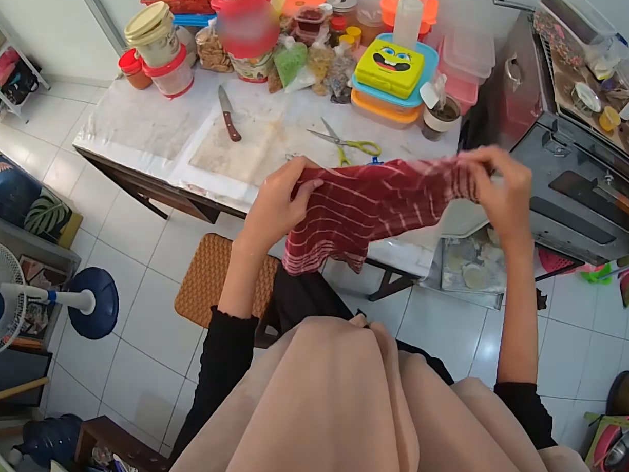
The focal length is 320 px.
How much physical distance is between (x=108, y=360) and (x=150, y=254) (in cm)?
60.6

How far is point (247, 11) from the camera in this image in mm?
567

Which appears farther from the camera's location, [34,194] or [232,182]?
[34,194]

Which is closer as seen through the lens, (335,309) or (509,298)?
(509,298)

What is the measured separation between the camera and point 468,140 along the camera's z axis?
3.040ft

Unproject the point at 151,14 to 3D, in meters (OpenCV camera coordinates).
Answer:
(-0.386, -0.515, 0.534)

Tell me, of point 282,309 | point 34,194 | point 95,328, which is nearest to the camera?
point 282,309

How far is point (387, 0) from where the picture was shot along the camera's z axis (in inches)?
24.63

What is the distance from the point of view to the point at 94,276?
1380 mm

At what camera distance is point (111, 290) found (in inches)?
52.47

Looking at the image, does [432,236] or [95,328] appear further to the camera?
[95,328]

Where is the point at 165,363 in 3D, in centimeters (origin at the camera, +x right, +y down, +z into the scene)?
(-66.2, 58.8, 123.5)

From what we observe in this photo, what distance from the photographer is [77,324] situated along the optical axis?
1.290 m

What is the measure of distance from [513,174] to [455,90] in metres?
0.566

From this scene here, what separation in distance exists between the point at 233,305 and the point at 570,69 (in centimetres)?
72.5

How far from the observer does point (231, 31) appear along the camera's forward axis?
598 millimetres

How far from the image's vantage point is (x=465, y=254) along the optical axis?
3.872 feet

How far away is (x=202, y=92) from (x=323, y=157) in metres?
0.409

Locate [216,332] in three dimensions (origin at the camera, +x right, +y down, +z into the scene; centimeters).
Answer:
(-12.5, 12.5, 37.9)

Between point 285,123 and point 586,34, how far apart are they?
28.33 inches

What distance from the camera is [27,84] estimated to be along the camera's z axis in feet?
5.315

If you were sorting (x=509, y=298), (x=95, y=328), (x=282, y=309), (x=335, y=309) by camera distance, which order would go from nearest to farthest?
(x=509, y=298), (x=335, y=309), (x=282, y=309), (x=95, y=328)

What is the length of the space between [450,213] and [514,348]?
35.5cm
